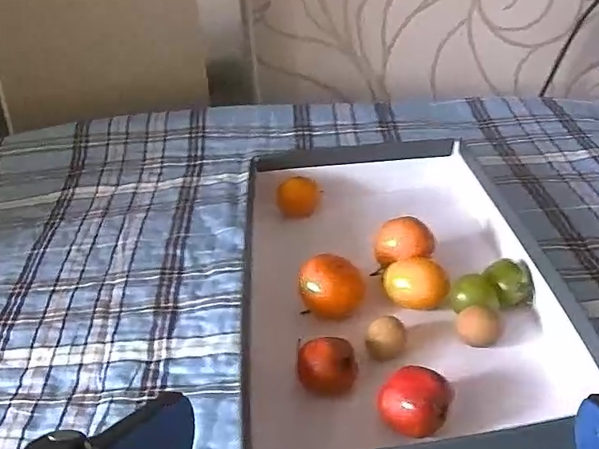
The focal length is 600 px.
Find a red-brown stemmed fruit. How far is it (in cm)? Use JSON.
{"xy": [327, 358], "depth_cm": 30.0}
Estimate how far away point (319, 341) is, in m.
0.306
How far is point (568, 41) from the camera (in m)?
0.711
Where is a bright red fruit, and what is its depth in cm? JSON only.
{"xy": [416, 398], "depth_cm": 27.4}
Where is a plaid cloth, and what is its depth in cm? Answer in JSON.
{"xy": [11, 290], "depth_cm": 40.1}
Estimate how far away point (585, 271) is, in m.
0.410
